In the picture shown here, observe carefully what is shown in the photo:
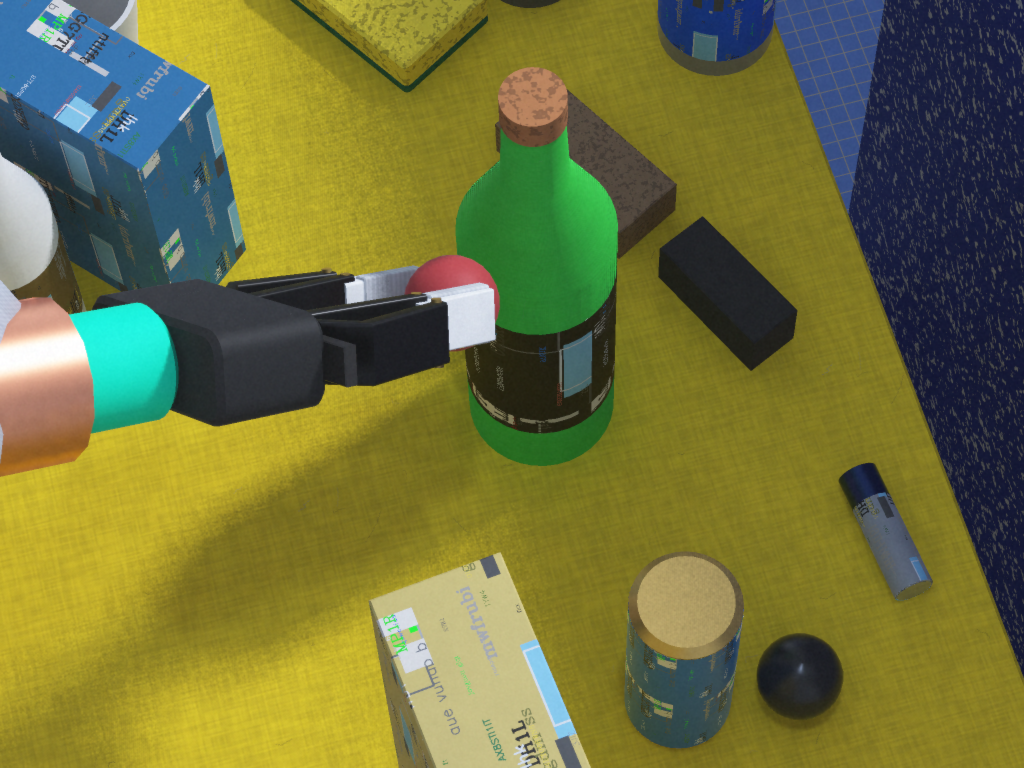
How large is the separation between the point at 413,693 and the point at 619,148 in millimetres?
487

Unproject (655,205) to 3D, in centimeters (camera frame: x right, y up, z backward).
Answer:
(7.7, 9.5, -150.8)

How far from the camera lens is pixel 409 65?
1550 millimetres

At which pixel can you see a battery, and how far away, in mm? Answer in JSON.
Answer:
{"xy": [885, 531], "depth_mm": 1428}

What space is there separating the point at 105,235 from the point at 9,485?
140mm

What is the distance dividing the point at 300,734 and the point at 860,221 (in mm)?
909

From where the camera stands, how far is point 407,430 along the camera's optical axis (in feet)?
4.862

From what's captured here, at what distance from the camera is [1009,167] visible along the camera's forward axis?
1759 mm

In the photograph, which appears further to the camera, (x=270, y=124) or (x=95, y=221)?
(x=270, y=124)

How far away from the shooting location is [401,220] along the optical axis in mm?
1537

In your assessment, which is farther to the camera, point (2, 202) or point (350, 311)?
point (2, 202)

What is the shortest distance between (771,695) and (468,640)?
302mm

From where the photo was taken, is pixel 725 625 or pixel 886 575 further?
pixel 886 575

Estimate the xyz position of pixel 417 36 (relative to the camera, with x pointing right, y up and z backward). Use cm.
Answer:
(-5.2, 19.1, -155.6)

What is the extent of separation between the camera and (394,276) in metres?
1.261

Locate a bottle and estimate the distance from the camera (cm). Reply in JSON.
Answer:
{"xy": [542, 283], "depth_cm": 129.8}

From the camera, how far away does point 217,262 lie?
4.936 ft

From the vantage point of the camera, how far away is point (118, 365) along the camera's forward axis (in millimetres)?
1132

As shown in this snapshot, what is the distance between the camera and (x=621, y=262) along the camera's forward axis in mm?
1523
